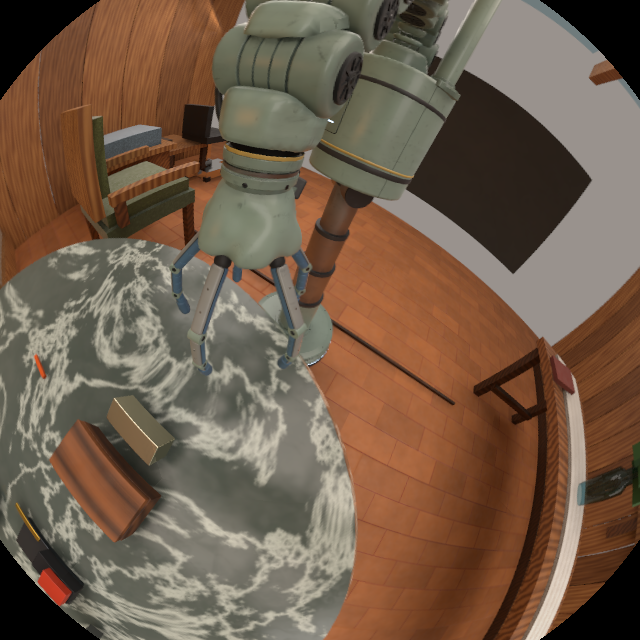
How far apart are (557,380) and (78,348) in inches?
80.18

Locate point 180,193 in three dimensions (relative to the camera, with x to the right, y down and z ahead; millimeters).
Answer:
(-875, -793, 1135)

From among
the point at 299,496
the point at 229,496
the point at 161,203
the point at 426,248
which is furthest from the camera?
the point at 426,248

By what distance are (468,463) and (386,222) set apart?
2906 mm

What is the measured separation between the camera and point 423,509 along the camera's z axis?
39.51 inches

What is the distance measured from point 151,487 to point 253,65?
1.554ft

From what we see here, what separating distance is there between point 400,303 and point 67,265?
2.141 m

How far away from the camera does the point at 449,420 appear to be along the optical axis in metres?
1.435

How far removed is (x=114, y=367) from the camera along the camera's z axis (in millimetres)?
309

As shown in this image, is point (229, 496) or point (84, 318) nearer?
point (229, 496)

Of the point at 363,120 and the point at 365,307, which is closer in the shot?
the point at 363,120

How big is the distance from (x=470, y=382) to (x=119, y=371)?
2254mm

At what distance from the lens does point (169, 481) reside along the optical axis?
0.250 m

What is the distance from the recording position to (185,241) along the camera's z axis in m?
1.485

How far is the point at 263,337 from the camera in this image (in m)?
0.455

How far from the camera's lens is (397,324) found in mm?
1810

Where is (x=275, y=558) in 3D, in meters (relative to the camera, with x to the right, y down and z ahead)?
(-0.070, 0.376, 0.226)

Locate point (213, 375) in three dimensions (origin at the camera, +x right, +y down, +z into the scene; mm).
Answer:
(-189, 99, 378)

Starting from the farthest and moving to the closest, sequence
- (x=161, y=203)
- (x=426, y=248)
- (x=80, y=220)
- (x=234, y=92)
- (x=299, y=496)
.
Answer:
(x=426, y=248)
(x=80, y=220)
(x=161, y=203)
(x=299, y=496)
(x=234, y=92)

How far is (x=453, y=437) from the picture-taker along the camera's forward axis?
1.360 m

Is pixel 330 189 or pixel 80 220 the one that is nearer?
pixel 80 220

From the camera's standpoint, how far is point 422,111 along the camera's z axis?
0.322 meters

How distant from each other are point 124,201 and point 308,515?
54.81 inches
